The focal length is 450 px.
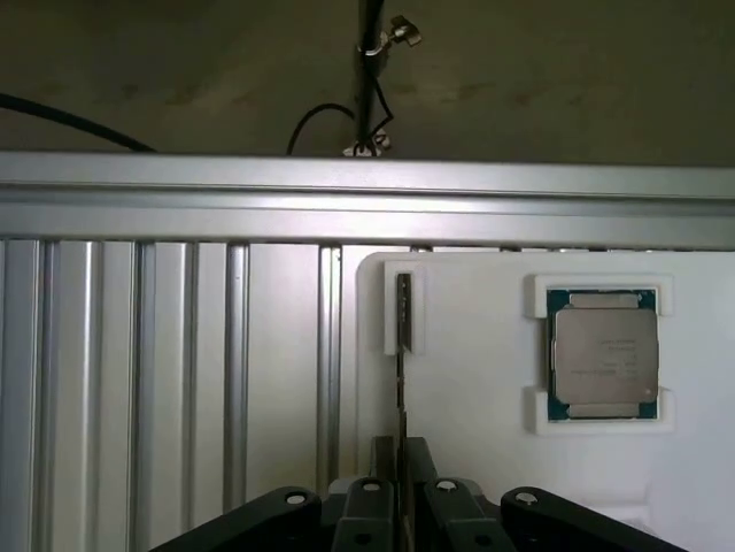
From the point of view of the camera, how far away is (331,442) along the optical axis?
0.20 metres

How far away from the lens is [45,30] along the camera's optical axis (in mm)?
1068

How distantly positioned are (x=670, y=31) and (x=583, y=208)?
4.186ft

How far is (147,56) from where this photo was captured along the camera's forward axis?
1.07 metres

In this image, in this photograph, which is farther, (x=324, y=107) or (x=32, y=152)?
(x=324, y=107)

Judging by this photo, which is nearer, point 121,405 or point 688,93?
point 121,405

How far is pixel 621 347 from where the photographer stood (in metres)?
0.18

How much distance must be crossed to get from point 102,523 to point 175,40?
117.5cm

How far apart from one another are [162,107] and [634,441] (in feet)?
3.82

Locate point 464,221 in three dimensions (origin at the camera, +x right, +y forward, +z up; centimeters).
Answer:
(4.3, 19.9, 2.6)

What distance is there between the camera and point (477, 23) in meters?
1.10

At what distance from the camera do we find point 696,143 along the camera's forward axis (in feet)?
3.62

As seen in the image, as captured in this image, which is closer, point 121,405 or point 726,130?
point 121,405

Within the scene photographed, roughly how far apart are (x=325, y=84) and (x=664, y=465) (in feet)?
3.52

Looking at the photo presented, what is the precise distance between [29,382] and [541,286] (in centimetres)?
21.7

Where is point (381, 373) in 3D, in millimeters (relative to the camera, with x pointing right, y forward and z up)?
(6, 191, -39)

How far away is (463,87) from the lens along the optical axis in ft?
3.58

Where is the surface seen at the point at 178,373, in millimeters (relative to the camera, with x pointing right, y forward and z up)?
(-80, 192, -39)

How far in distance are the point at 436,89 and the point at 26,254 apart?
3.456 feet

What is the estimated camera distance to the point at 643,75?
110.9 cm

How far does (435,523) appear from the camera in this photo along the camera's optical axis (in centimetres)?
9.0
